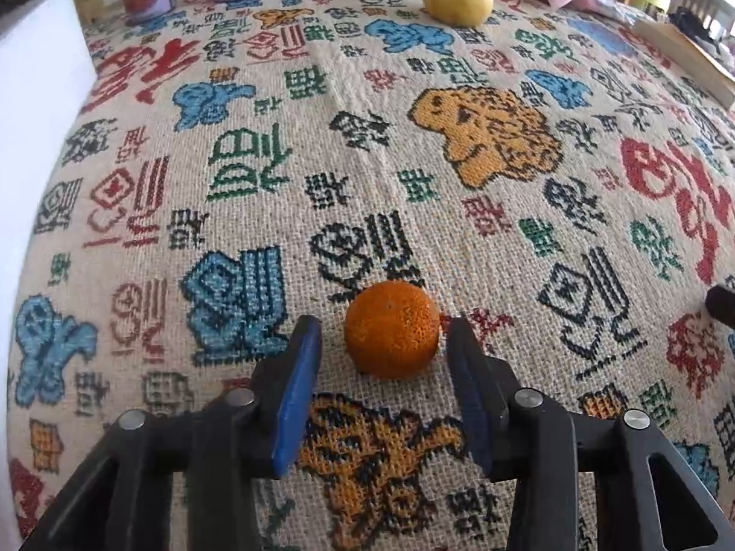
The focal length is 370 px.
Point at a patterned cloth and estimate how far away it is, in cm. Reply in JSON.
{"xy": [270, 156], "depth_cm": 18.3}
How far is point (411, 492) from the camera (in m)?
0.097
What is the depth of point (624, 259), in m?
0.156
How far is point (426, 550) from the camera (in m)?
0.085
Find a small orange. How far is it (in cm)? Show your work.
Pixel: (393, 320)
Edges: (392, 280), (392, 378)
Size in the image = 378 - 280 = 98 px
True size ≈ 3.0 cm
Depth = focal length · true size / size in the image = 370 · 3.0 / 98 = 11.3 cm
